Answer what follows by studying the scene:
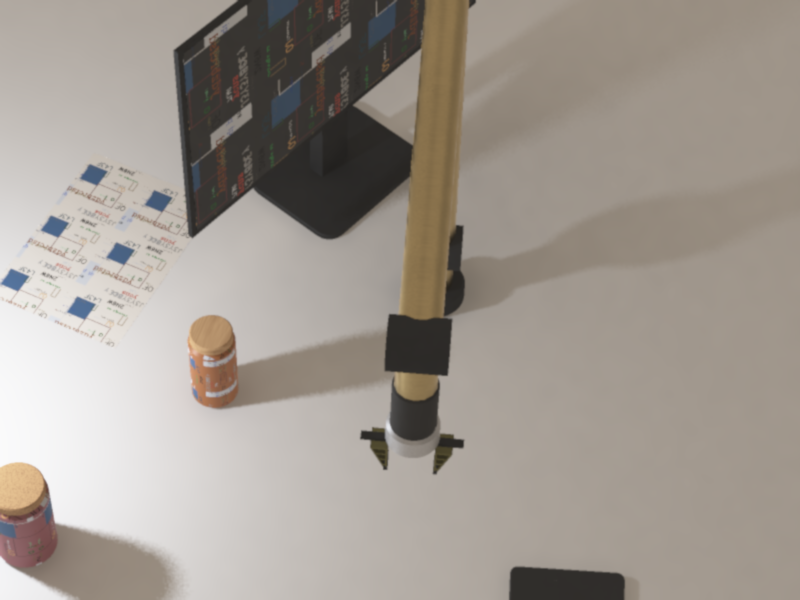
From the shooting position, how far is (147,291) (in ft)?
11.348

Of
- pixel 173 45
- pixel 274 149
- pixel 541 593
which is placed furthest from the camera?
pixel 173 45

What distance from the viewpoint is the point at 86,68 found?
12.187 feet

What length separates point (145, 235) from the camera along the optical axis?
3.520 metres

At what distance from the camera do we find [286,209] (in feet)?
11.620

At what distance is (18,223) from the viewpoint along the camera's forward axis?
352.9 cm

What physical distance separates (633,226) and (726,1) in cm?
48.9

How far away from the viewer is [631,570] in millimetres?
3196

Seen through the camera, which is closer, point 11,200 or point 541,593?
point 541,593

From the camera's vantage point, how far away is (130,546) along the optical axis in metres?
3.204

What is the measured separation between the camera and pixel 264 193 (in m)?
3.559

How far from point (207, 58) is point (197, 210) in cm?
27.8

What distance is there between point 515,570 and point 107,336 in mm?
679

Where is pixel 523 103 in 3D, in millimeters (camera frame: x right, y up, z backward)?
(188, 299, -3688)

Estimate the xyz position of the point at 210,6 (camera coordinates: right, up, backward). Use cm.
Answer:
(-29.7, 46.0, -379.8)

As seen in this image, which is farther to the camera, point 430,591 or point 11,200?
point 11,200

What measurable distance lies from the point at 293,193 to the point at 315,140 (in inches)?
3.50

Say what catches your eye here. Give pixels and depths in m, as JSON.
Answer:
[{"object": "monitor", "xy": [293, 108], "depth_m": 3.370}]
